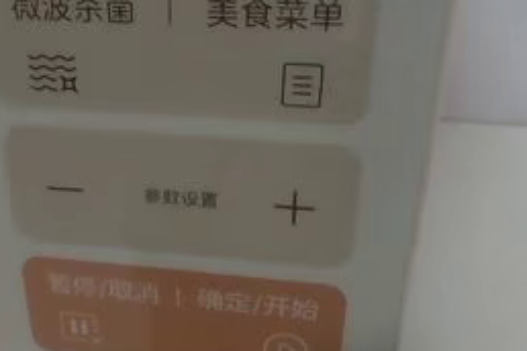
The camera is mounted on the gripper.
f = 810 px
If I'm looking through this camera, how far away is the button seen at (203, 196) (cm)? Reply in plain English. Looking through the camera, the button seen at (203, 196) is about 13.3 centimeters away.
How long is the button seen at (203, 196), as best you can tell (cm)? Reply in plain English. Lengthwise, the button seen at (203, 196) comes in at around 5.8 centimeters.
